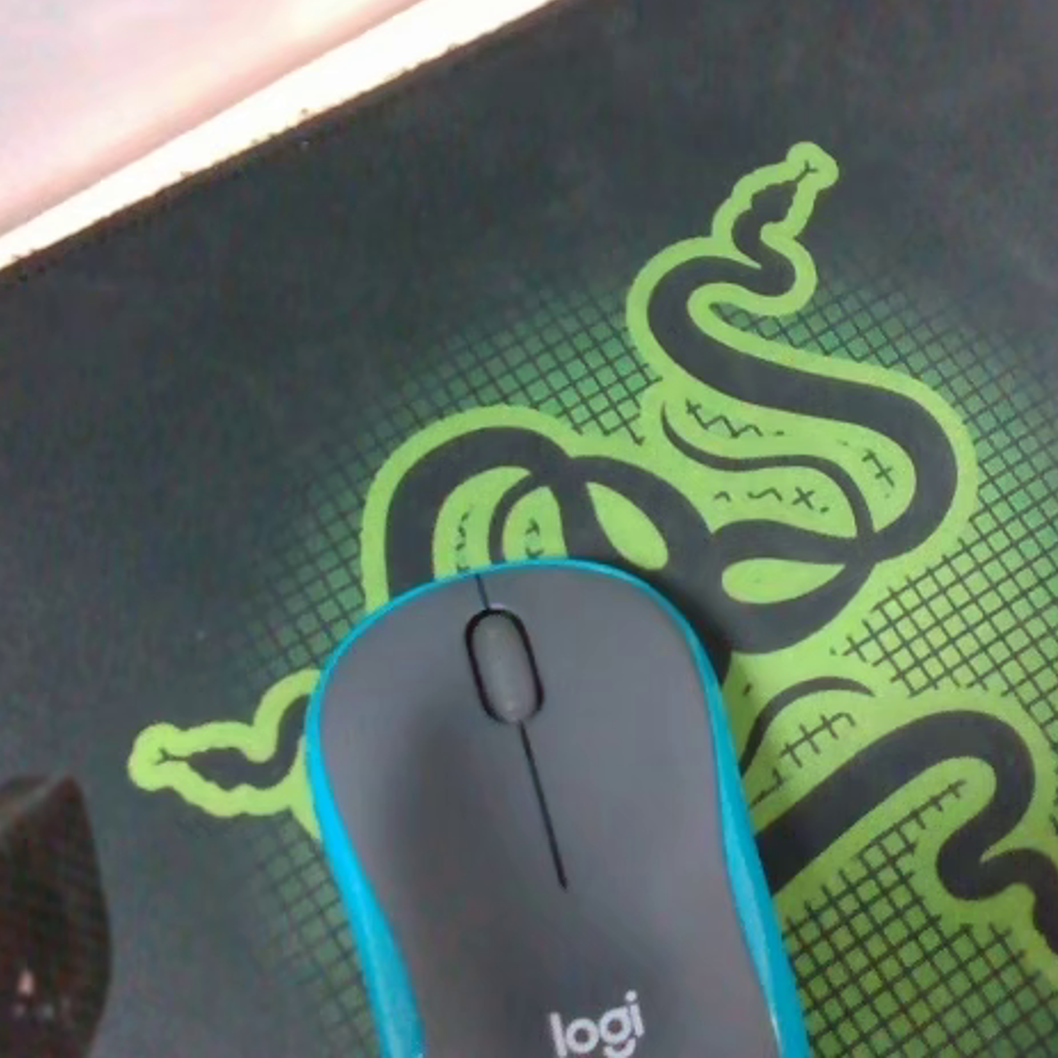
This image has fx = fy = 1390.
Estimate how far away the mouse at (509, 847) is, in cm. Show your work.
Actual size ≈ 5.3 cm
Endpoints: (340, 891), (738, 788)
Apparent size = √((738 - 340)² + (891 - 788)²) = 411 px
Distance = focal length · actual size / apparent size = 1390 · 5.3 / 411 = 17.9 cm
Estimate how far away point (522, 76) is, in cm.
24.7
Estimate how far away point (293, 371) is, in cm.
22.6
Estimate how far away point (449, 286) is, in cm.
23.2
